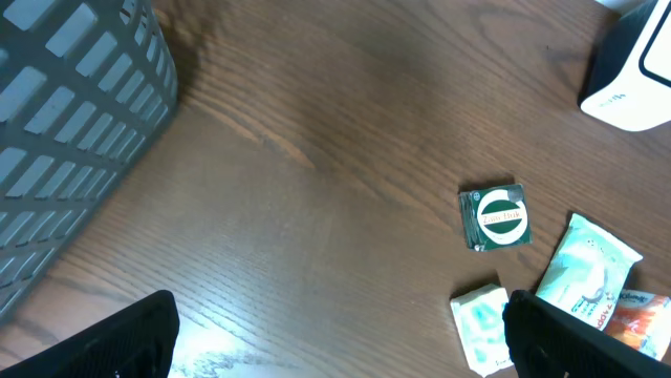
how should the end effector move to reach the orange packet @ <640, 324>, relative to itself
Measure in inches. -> right: 11.9 inches / down: 7.7 inches / forward: 6.8 inches
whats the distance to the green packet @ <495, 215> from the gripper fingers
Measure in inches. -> ~11.7 inches
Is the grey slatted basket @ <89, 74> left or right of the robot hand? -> left
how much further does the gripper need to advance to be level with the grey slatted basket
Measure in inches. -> ~4.7 inches
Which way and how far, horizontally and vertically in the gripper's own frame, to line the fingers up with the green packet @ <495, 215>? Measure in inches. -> right: 6.3 inches / down: 4.1 inches
